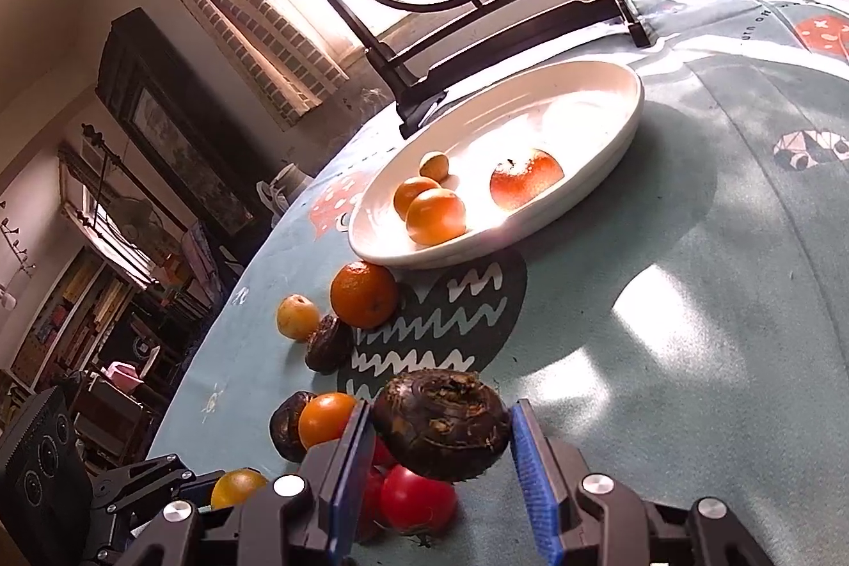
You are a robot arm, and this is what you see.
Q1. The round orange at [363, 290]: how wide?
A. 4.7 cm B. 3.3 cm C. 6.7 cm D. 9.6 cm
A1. A.

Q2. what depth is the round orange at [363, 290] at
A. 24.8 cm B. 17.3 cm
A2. A.

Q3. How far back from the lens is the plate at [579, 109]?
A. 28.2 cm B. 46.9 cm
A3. A.

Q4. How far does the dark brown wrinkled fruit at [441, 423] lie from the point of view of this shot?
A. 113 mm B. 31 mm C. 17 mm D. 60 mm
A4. A.

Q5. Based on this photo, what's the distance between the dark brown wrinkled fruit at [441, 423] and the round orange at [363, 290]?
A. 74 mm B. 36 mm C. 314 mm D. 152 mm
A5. D.

